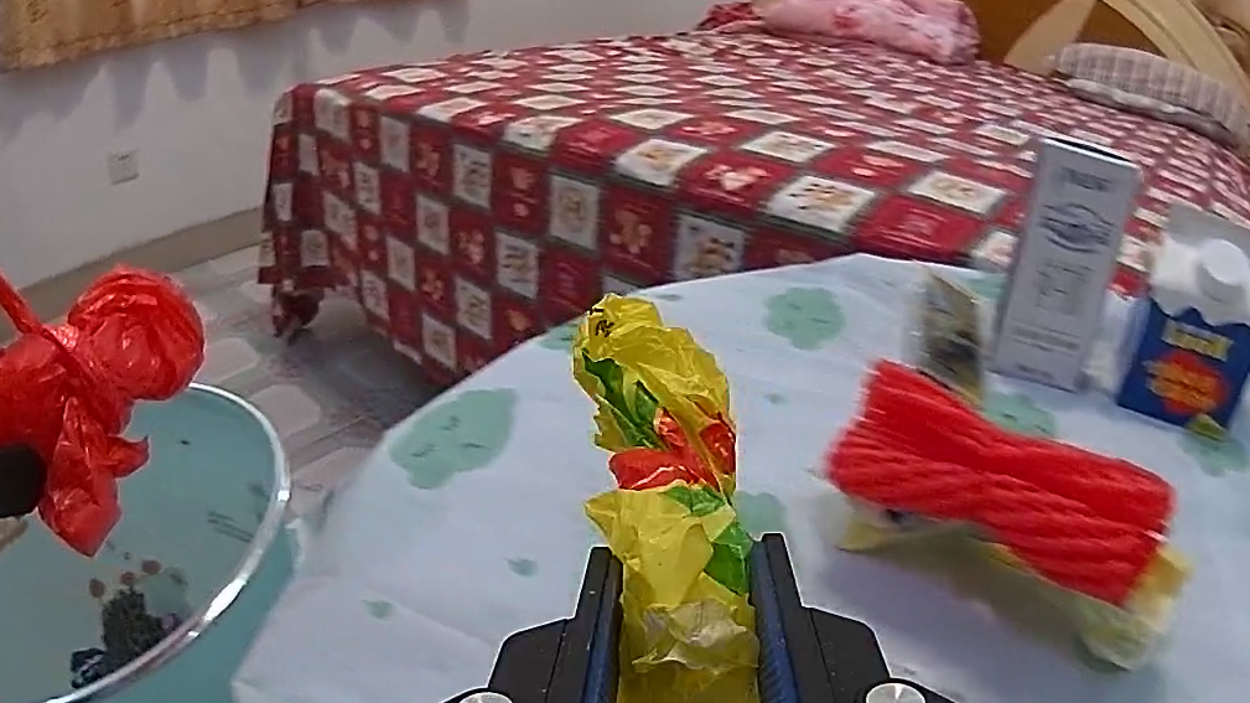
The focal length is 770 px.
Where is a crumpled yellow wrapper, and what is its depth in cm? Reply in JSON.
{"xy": [674, 527], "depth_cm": 11.2}
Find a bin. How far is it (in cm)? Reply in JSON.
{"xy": [67, 626], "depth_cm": 32.7}
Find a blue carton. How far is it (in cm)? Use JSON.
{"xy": [1194, 341], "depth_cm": 33.5}
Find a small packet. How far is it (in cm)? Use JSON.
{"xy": [949, 329], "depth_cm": 39.9}
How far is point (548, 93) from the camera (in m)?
1.047
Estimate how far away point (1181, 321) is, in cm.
33.5
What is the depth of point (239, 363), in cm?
149.0
